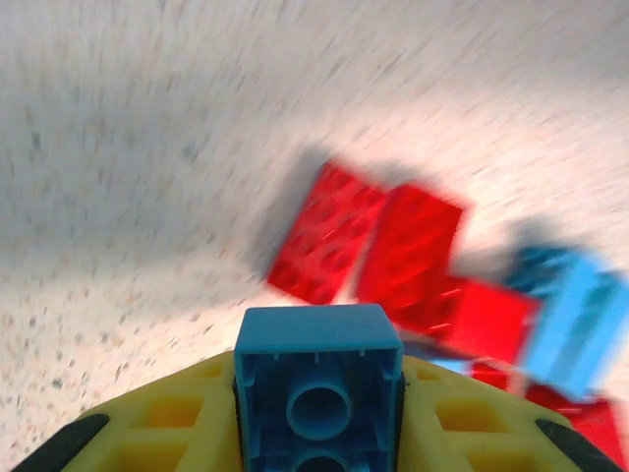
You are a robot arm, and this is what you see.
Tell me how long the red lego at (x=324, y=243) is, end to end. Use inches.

2.4 in.

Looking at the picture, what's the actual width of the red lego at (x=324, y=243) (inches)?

1.2 in.

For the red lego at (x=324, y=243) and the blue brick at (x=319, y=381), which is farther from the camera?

The red lego.

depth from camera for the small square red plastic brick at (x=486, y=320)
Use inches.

6.7 in.

